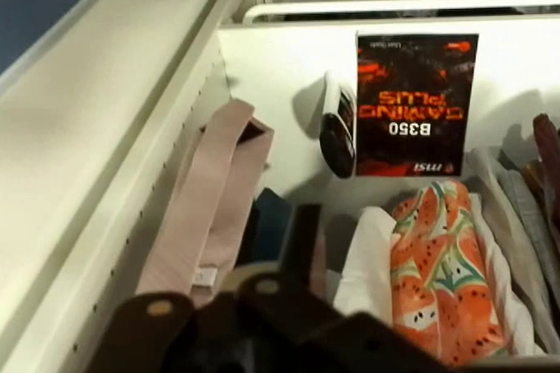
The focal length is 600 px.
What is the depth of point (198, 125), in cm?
62.0
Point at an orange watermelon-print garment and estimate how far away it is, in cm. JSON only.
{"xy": [445, 318], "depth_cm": 55.8}
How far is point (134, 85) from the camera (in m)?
0.530
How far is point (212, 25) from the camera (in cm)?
69.9
